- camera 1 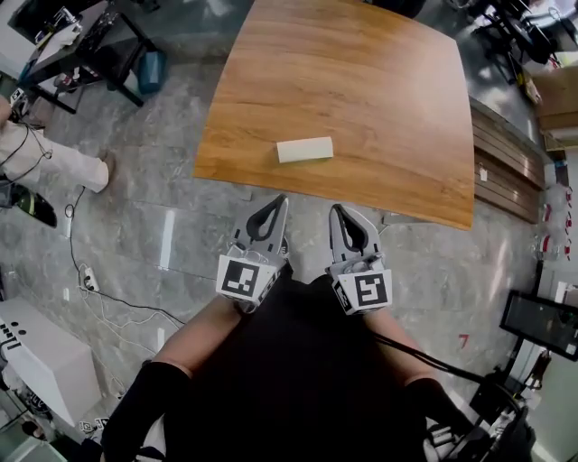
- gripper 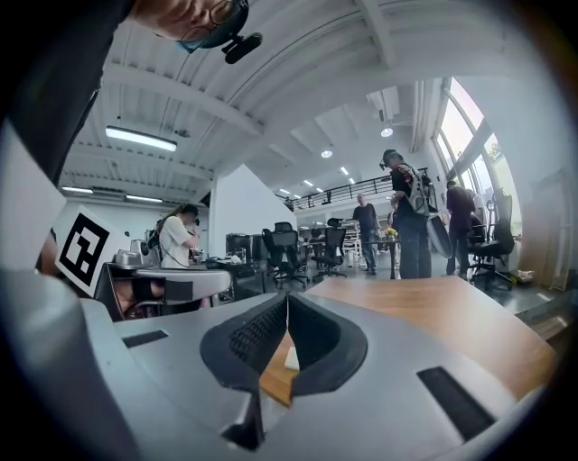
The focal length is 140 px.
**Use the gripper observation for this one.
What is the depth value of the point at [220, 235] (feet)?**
About 9.0 feet

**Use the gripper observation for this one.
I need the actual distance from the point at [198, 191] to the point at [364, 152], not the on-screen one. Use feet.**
About 22.9 feet

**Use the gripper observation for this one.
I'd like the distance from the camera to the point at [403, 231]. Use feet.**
About 3.6 feet

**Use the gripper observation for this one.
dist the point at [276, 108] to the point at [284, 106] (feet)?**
About 0.4 feet

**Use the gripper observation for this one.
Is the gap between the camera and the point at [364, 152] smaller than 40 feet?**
Yep

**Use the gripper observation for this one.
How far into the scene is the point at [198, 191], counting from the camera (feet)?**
About 12.0 feet

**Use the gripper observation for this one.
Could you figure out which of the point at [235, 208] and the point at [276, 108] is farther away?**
The point at [235, 208]

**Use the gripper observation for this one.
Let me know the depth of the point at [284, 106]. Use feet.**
About 4.8 feet

